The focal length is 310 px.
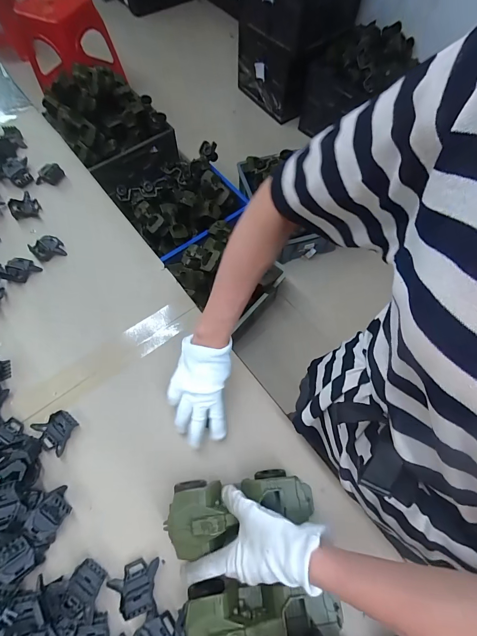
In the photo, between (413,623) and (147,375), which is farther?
(147,375)

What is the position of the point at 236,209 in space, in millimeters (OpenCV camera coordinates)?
(-10, -468, 1346)

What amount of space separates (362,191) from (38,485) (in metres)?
0.58

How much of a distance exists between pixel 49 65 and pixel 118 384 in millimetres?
1807

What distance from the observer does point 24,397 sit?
1.688 ft

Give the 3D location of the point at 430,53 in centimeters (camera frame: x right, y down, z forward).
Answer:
(94.0, -129.8, 153.2)

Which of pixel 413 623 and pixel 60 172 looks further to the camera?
pixel 60 172

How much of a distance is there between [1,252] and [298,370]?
1.10 m

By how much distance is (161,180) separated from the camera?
1330 millimetres

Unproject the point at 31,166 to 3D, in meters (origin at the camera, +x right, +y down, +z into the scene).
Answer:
(-0.473, -0.346, 0.714)

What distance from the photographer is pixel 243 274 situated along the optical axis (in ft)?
1.35

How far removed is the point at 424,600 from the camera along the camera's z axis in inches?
10.26

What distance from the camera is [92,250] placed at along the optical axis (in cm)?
63.9

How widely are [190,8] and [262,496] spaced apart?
8.947 feet

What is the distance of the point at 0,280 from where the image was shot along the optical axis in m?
0.59

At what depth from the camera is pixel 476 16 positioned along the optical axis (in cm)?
149.7

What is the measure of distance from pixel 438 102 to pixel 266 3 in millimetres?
1729

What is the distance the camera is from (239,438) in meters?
0.52

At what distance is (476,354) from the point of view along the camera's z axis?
17.5cm

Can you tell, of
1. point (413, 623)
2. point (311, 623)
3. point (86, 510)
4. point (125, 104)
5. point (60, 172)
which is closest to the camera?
point (413, 623)

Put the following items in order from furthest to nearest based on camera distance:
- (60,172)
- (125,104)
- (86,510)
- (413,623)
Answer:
(125,104) > (60,172) > (86,510) > (413,623)

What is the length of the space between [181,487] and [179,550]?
6.9 cm
